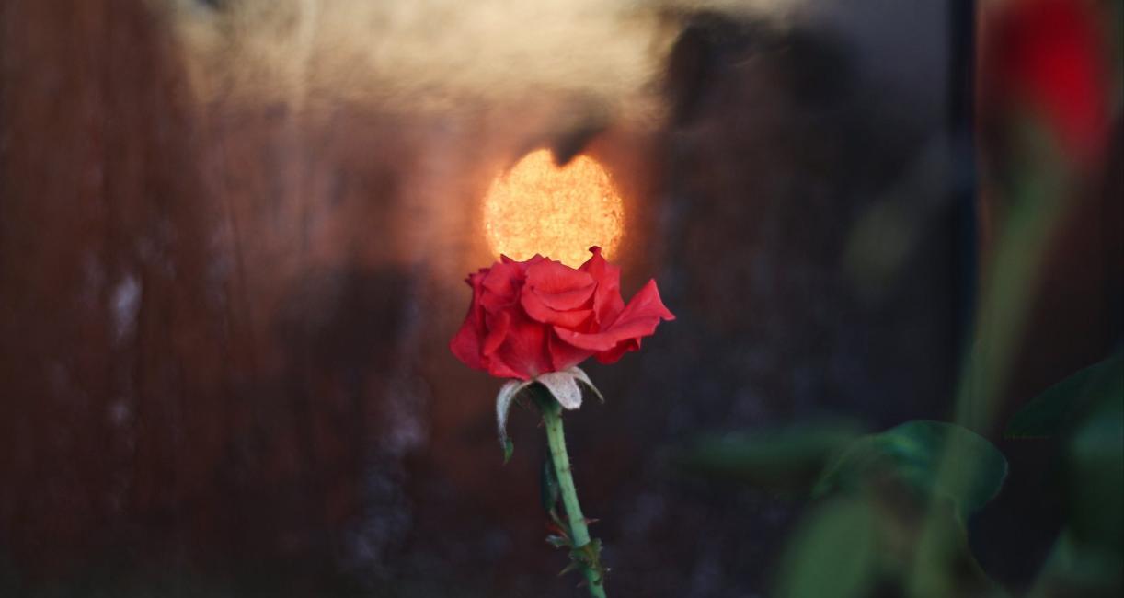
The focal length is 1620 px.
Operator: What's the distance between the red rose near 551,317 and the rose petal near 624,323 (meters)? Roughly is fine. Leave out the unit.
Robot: 0.03
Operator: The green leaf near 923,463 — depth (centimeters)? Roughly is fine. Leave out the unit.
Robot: 48
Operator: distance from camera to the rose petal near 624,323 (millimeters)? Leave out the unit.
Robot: 569
